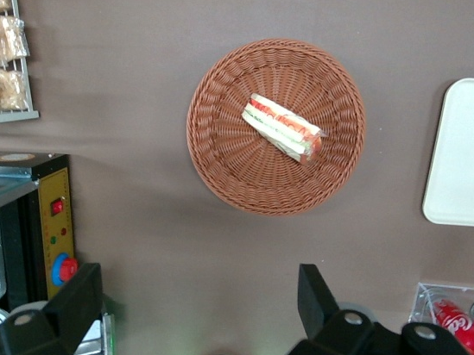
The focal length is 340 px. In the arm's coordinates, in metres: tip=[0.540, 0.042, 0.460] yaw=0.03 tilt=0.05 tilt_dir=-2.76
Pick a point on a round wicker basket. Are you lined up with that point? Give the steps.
Round wicker basket: pixel (217, 158)
Spot straight below the gripper: (231, 145)
Gap right in the picture ≈ -0.027 m
Gap up in the picture ≈ -0.022 m
Picture right, in the arm's axes = (cos(yaw), sin(yaw)) = (cos(0.03), sin(0.03)) = (1.000, 0.030)
Picture up, in the arm's axes = (-sin(yaw), cos(yaw)) = (-0.030, 1.000)
Move = gap right × picture right + gap up × picture up = -0.027 × (1.000, 0.030) + (-0.022) × (-0.030, 1.000) = (-0.026, -0.023) m
Target = tip + move = (0.540, 0.042) + (-0.026, -0.023) = (0.514, 0.019) m
Length of the move = √((-0.026)² + (-0.023)²) = 0.035 m
Lined up (within 0.02 m)? 0.035 ≥ 0.02, so no
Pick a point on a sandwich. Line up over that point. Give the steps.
Sandwich: pixel (281, 127)
Spot straight below the gripper: (231, 145)
Gap right in the picture ≈ 0.079 m
Gap up in the picture ≈ 0.039 m
Picture right, in the arm's axes = (cos(yaw), sin(yaw)) = (cos(0.03), sin(0.03)) = (1.000, 0.030)
Picture up, in the arm's axes = (-sin(yaw), cos(yaw)) = (-0.030, 1.000)
Move = gap right × picture right + gap up × picture up = 0.079 × (1.000, 0.030) + 0.039 × (-0.030, 1.000) = (0.078, 0.041) m
Target = tip + move = (0.540, 0.042) + (0.078, 0.041) = (0.618, 0.083) m
Length of the move = √(0.078² + 0.041²) = 0.088 m
Already lined up (within 0.02 m)? 0.088 ≥ 0.02, so no
